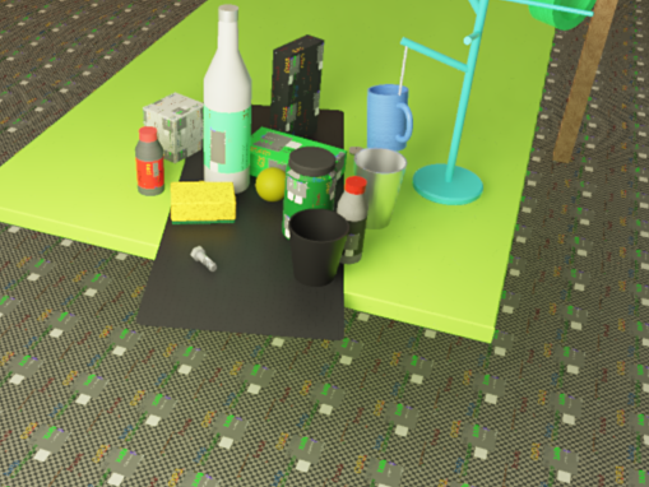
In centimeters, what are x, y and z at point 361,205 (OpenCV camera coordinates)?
(5.2, -5.3, 118.2)

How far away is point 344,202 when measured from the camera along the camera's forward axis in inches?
46.58

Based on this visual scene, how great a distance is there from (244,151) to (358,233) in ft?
0.86

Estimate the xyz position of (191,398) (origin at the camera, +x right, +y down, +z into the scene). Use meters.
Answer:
(-0.298, 0.349, 1.815)

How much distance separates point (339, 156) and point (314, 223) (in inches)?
9.88

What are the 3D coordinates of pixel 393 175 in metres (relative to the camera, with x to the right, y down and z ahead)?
(0.103, -0.102, 1.251)

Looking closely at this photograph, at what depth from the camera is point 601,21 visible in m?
2.57

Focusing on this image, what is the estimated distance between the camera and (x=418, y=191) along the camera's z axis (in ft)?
4.63

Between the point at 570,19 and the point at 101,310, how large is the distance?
1288mm

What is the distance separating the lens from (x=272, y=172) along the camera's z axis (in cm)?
132.8

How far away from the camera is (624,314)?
2.20 metres

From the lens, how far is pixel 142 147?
4.272 ft

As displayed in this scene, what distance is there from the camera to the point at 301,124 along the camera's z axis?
1.52m

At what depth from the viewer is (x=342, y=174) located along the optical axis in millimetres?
1448

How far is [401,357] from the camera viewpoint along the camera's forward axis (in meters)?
1.99
